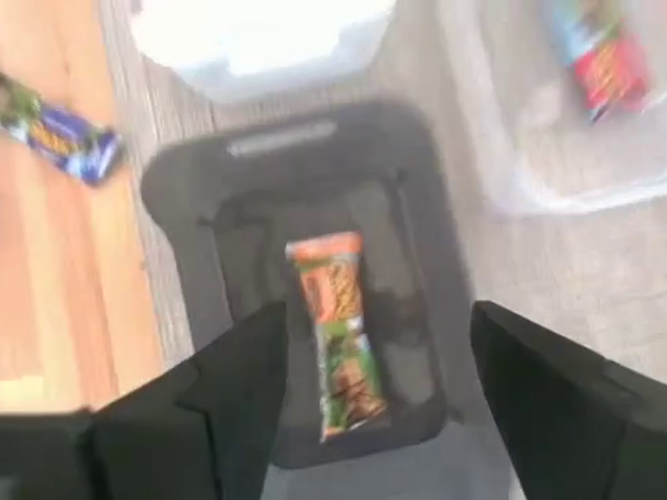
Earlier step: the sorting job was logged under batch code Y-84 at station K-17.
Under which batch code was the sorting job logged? The sorting job was logged under batch code Y-84.
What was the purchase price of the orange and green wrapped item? The photograph cannot show this.
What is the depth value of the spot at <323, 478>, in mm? 277
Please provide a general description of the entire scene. The photograph shows an orange and green wrapped bar lying in a dark grey tray, with dark gripper jaws visible along the lower edge. A blue wrapped item rests on a wooden surface at the left, and a red and blue wrapped item lies in a translucent container at the upper right. A pale container is partly visible at the top.
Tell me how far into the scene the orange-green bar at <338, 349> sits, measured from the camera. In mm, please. 256
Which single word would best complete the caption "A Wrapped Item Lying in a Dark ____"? Tray
